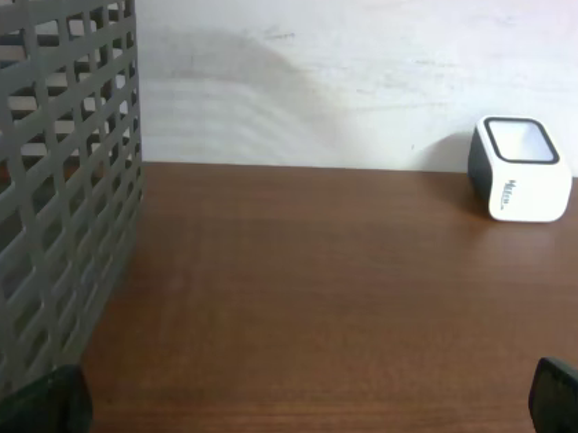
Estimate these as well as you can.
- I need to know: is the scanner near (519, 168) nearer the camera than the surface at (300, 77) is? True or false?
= true
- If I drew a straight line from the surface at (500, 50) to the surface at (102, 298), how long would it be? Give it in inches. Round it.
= 21
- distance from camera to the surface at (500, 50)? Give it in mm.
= 550
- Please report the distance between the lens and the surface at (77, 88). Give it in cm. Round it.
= 26
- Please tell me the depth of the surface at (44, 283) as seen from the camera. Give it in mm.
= 243
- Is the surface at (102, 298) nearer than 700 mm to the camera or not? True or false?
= true
